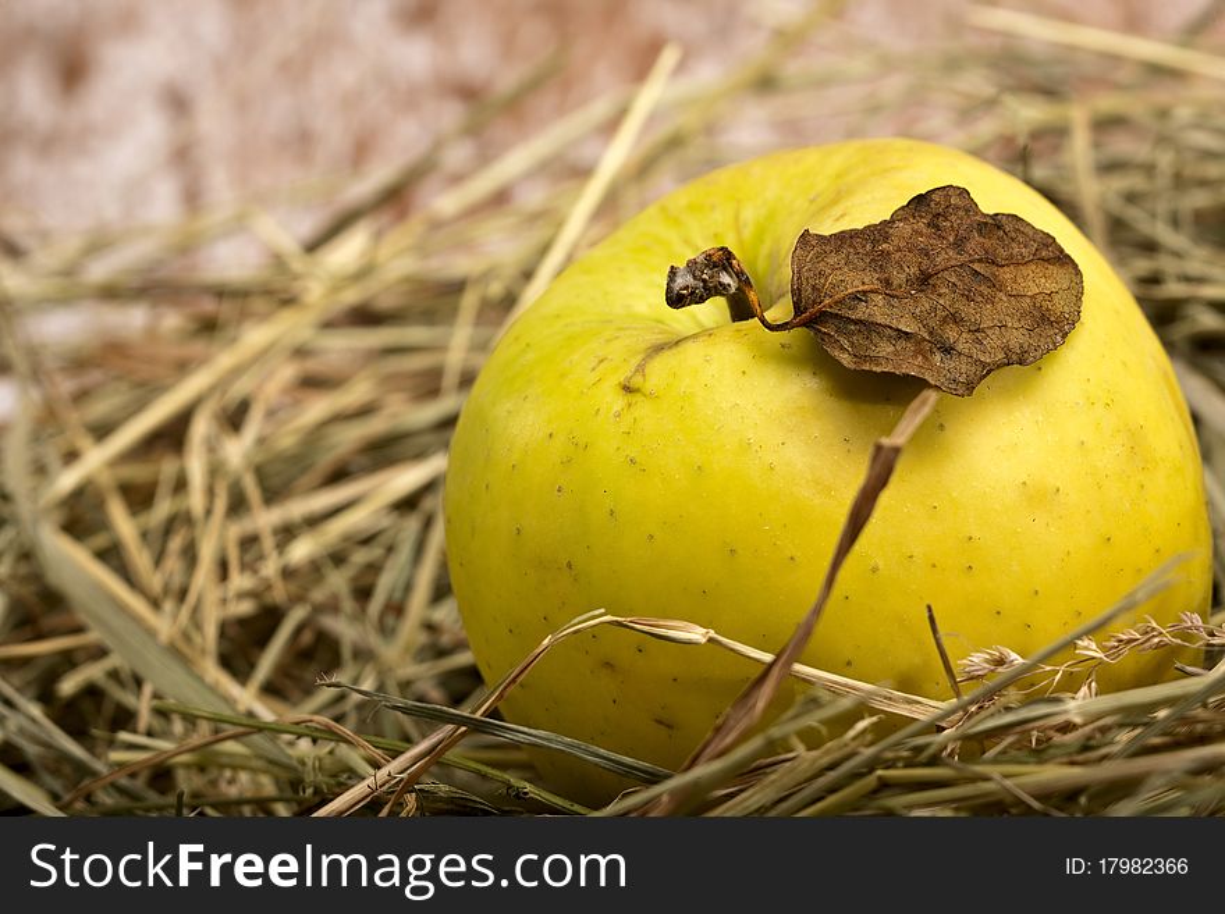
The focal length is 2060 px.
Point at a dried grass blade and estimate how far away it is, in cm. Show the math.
Location: (806, 625)
Edges: (664, 813), (931, 391)
Span in pixels = √((931 - 664)² + (813 - 391)²) = 499 px
Real span ≈ 4.8 cm
Distance = focal length × real span / span in pixels = 2060 × 4.8 / 499 = 19.8 cm
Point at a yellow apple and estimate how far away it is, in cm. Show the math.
Location: (789, 468)
Edges: (444, 507), (1190, 429)
Span in pixels = √((1190 - 444)² + (507 - 429)²) = 750 px
Real span ≈ 7.9 cm
Distance = focal length × real span / span in pixels = 2060 × 7.9 / 750 = 21.7 cm
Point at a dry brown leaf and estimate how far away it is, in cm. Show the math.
Location: (915, 290)
Edges: (668, 285), (1082, 294)
Span in pixels = √((1082 - 668)² + (294 - 285)²) = 414 px
Real span ≈ 4.3 cm
Distance = focal length × real span / span in pixels = 2060 × 4.3 / 414 = 21.4 cm
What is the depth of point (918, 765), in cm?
20.7
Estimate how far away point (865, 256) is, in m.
0.21
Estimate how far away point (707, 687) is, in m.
0.22
